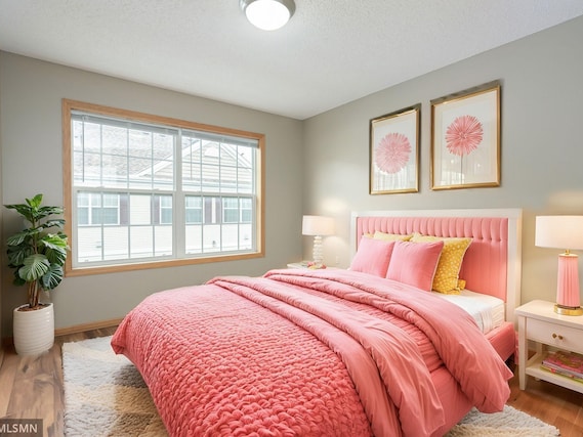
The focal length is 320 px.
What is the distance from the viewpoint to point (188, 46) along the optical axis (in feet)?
8.93

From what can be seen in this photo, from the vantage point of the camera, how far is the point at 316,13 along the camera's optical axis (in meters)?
2.25

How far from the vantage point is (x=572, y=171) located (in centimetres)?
224

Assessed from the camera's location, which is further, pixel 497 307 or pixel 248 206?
pixel 248 206

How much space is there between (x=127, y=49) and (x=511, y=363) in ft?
13.2

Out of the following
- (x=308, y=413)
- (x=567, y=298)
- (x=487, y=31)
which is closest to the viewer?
(x=308, y=413)

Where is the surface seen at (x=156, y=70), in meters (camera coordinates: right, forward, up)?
(-1.30, 3.18, 1.43)

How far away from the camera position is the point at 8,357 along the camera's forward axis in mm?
2696

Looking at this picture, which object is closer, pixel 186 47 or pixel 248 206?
pixel 186 47

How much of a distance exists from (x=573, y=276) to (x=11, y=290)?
14.4 ft

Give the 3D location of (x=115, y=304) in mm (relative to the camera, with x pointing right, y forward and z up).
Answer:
(-1817, 3426, -890)

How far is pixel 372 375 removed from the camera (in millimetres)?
1281

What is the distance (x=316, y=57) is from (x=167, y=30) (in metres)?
1.22

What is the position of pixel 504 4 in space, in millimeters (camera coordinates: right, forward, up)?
(1419, 2107, 1424)

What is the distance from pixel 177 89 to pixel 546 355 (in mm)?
4216

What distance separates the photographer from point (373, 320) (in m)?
1.62

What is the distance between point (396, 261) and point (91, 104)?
3.25 metres

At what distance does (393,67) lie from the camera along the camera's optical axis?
302cm

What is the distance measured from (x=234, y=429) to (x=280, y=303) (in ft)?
3.12

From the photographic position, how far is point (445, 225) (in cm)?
289

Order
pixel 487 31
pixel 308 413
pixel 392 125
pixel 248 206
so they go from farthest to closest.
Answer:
pixel 248 206 > pixel 392 125 > pixel 487 31 > pixel 308 413

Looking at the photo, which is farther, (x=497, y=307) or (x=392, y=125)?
(x=392, y=125)

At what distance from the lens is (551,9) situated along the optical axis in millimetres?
2144
